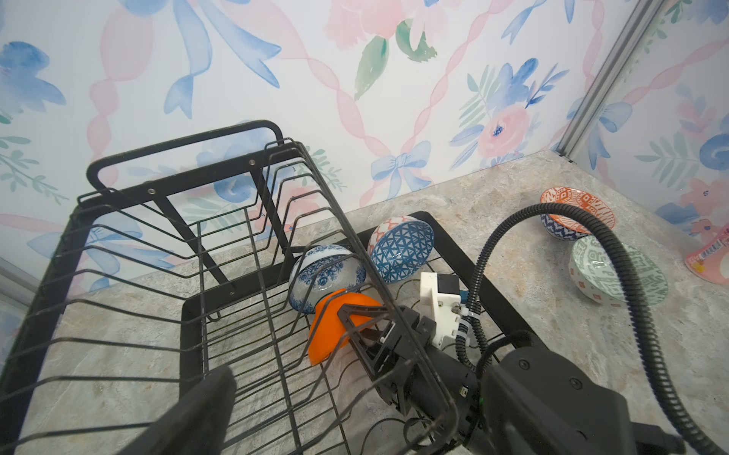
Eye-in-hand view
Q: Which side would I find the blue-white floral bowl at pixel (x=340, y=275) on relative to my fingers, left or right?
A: left
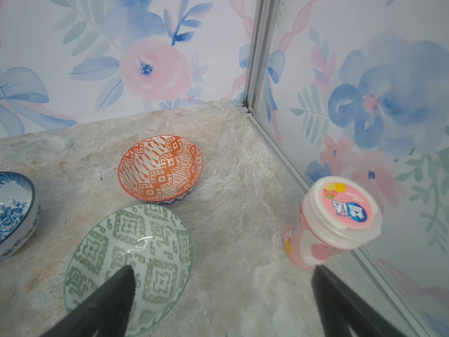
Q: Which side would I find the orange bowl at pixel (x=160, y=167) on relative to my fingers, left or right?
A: left
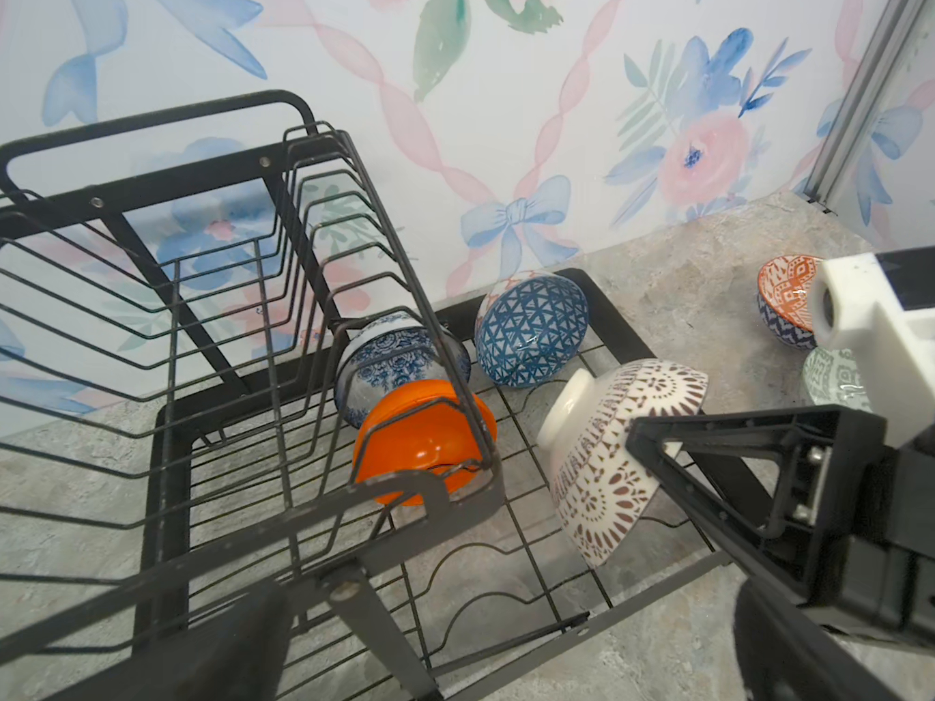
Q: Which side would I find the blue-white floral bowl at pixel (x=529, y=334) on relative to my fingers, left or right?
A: right
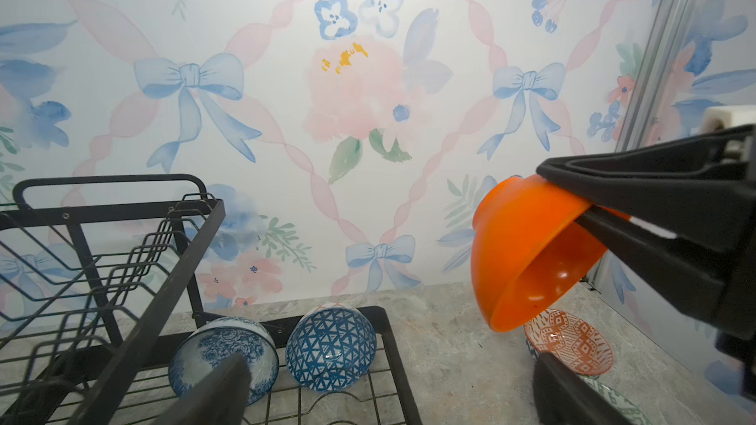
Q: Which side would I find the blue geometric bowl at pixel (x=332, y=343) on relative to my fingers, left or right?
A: left
